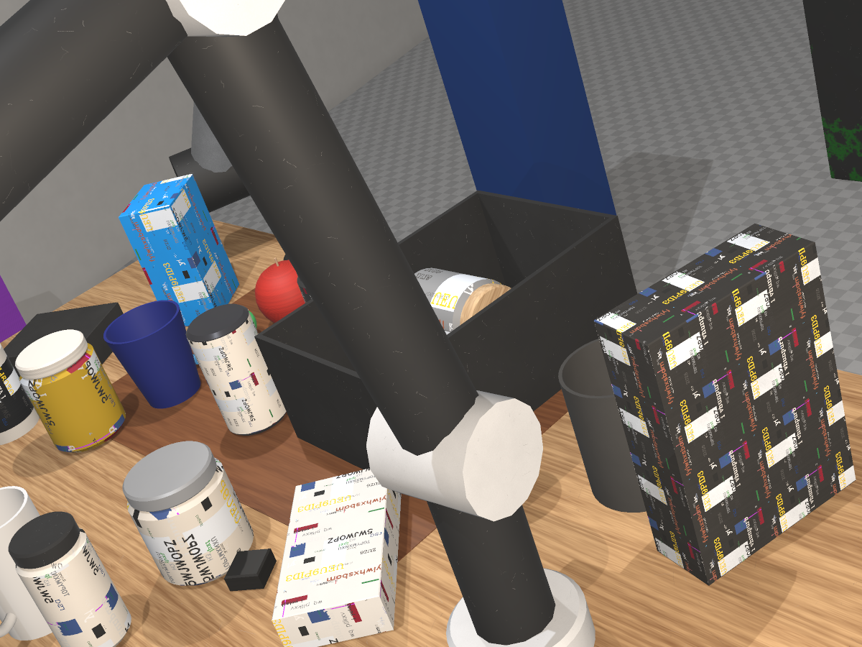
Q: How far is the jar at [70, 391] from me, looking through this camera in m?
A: 1.31 m.
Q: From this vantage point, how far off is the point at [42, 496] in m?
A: 1.29 m.
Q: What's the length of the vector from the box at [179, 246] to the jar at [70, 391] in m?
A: 0.25 m.
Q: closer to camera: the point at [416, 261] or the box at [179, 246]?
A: The point at [416, 261].
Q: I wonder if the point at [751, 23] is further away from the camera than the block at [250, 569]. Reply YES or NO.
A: YES.
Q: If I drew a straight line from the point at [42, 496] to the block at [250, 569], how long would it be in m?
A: 0.35 m.
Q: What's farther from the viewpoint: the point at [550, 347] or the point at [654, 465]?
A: The point at [550, 347].
